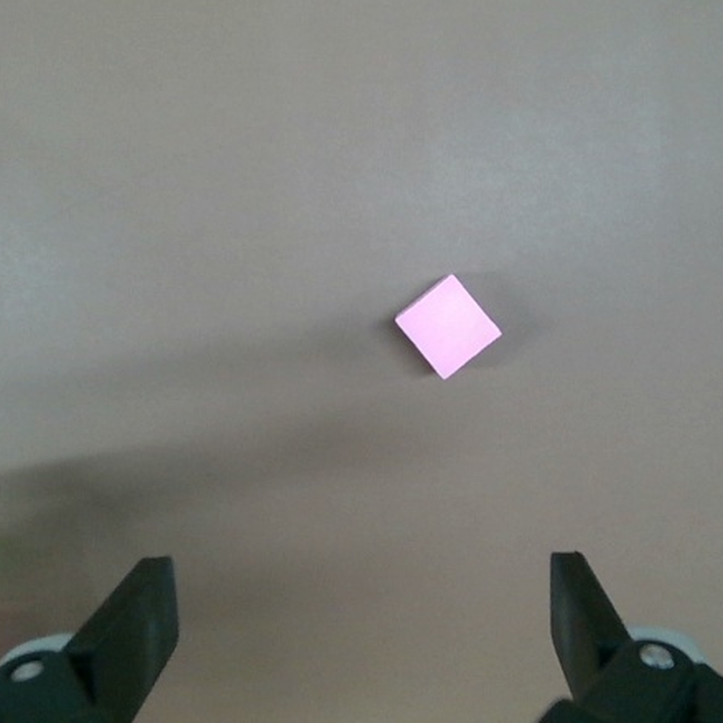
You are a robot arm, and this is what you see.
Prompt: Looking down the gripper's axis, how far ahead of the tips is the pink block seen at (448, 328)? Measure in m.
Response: Around 0.347 m

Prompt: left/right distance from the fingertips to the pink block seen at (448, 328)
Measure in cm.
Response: 4.7 cm to the right

